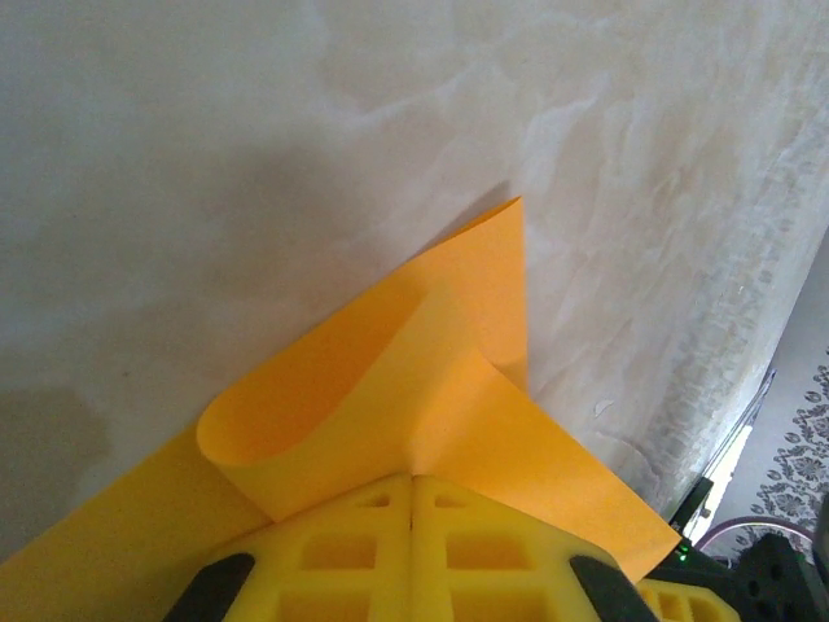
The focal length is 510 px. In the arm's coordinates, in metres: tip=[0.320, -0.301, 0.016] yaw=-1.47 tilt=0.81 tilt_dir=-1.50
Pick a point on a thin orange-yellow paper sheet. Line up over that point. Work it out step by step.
Thin orange-yellow paper sheet: at (407, 382)
Going straight down, the gripper lands at: (403, 496)
Error right in the picture ≈ -0.002 m
Error up in the picture ≈ 0.028 m
Picture right, in the arm's axes = (cos(yaw), sin(yaw)) = (cos(-1.47), sin(-1.47)) = (0.101, -0.995)
Picture up, in the arm's axes = (-sin(yaw), cos(yaw)) = (0.995, 0.101)
Move = error right × picture right + error up × picture up = -0.002 × (0.101, -0.995) + 0.028 × (0.995, 0.101) = (0.028, 0.005) m
Target = tip + move = (0.320, -0.301) + (0.028, 0.005) = (0.348, -0.296) m
Length of the move = √(0.028² + 0.005²) = 0.028 m
Already lined up (within 0.02 m)? 0.028 ≥ 0.02, so no
